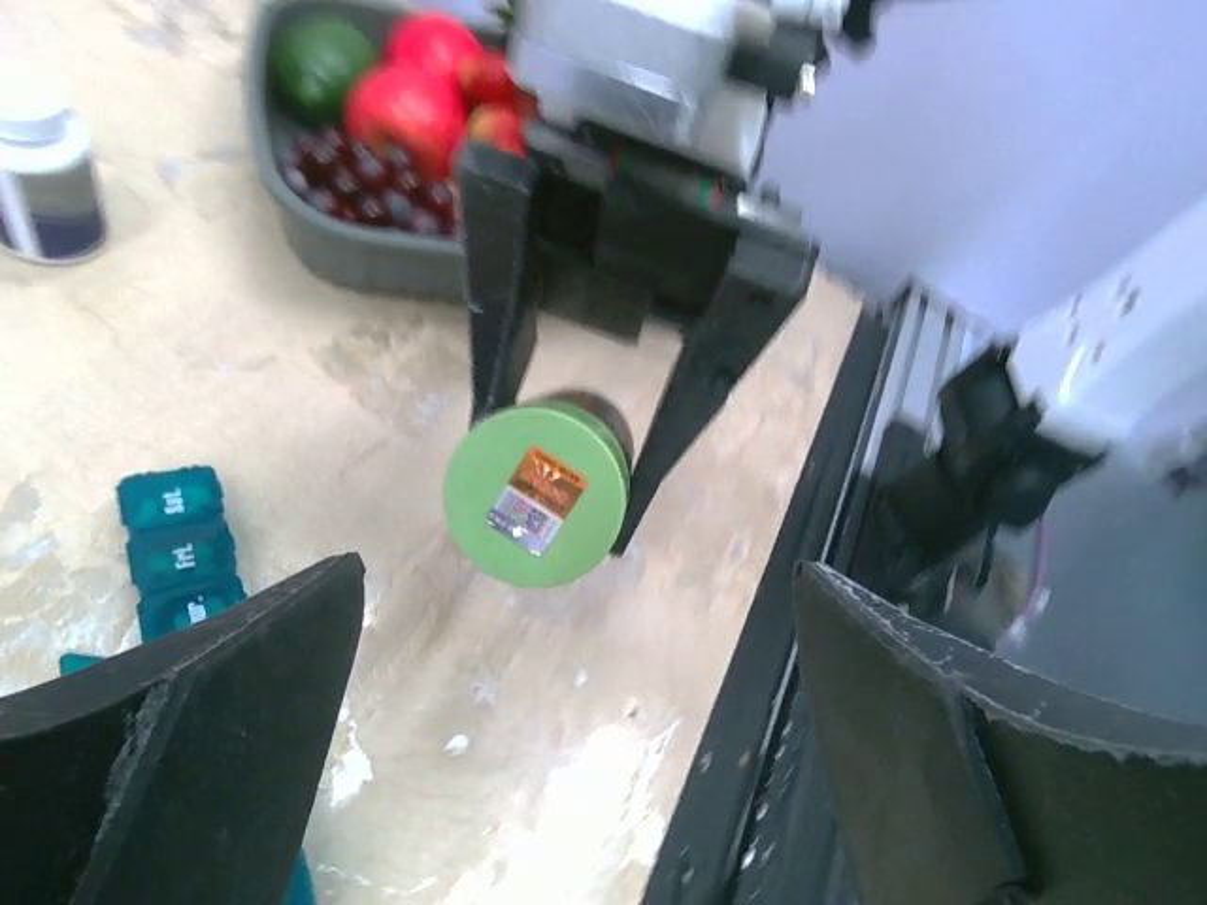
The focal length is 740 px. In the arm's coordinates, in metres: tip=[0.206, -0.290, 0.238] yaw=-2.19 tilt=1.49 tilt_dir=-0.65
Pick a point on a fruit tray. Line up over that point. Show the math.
Fruit tray: pixel (391, 263)
Where the gripper would land: (421, 810)
Gap right in the picture ≈ -0.066 m
Gap up in the picture ≈ 0.278 m
Picture right, in the arm's axes = (cos(yaw), sin(yaw)) = (cos(-2.19), sin(-2.19)) = (-0.580, -0.814)
Picture up, in the arm's axes = (-sin(yaw), cos(yaw)) = (0.814, -0.580)
Move = gap right * picture right + gap up * picture up = -0.066 * (-0.580, -0.814) + 0.278 * (0.814, -0.580) = (0.265, -0.108) m
Target = tip + move = (0.206, -0.290) + (0.265, -0.108) = (0.471, -0.398) m
Length of the move = sqrt(0.265^2 + (-0.108)^2) = 0.286 m
Lined up before the move (within 0.02 m)? 0.286 >= 0.02, so no
